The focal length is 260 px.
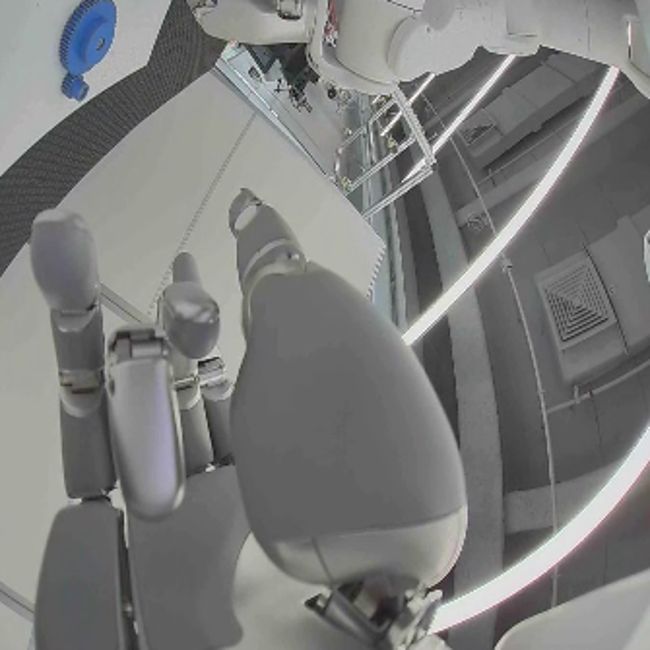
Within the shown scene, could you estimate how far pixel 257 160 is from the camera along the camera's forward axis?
3.171ft

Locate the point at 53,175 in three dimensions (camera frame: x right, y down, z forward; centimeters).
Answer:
(-25.7, -11.9, 14.5)

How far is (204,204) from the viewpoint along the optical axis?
0.954 metres

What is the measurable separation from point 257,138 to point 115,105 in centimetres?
86.7

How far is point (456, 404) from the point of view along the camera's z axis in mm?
2223

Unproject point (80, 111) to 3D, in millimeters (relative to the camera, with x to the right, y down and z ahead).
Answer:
(-216, -162, 138)

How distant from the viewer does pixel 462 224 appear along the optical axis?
8.660 ft

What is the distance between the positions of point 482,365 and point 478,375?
7.2 cm

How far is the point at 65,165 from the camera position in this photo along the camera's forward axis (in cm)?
15.6

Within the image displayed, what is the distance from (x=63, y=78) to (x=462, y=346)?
2686mm

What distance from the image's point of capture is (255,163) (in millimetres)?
969

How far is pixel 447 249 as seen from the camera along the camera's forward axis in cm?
258.0

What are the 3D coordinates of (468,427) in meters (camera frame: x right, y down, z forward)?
(1.226, 0.679, 2.041)

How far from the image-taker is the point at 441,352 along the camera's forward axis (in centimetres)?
243.2

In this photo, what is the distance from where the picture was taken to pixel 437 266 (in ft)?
8.609
